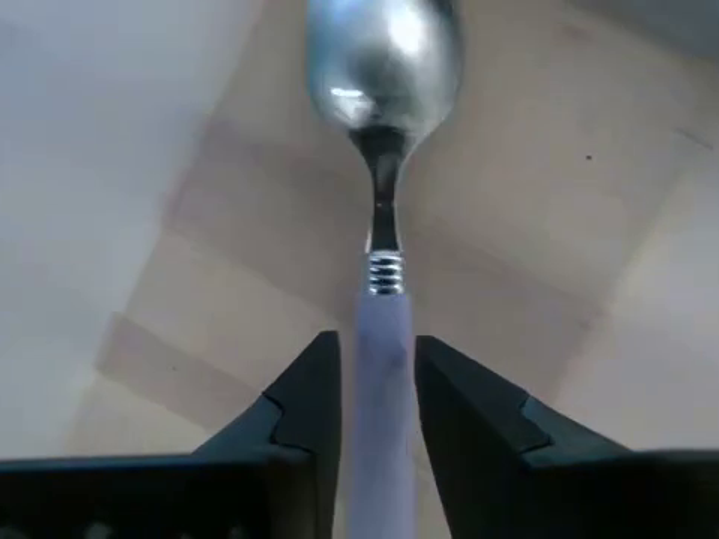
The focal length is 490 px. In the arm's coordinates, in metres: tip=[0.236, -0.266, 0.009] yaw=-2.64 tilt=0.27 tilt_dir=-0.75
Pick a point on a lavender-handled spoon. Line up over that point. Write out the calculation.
Lavender-handled spoon: at (382, 178)
Going straight down, the gripper lands at: (390, 345)
Offset right in the picture ≈ -0.003 m
Offset up in the picture ≈ 0.039 m
Picture right, in the arm's axes = (cos(yaw), sin(yaw)) = (cos(-2.64), sin(-2.64)) = (-0.877, -0.481)
Picture up, in the arm's axes = (-sin(yaw), cos(yaw)) = (0.481, -0.877)
Move = offset right * picture right + offset up * picture up = -0.003 * (-0.877, -0.481) + 0.039 * (0.481, -0.877) = (0.021, -0.033) m
New position = tip + move = (0.236, -0.266) + (0.021, -0.033) = (0.257, -0.299) m
Distance to move = sqrt(0.021^2 + (-0.033)^2) = 0.039 m
Lined up before the move (within 0.02 m)? 0.039 >= 0.02, so no
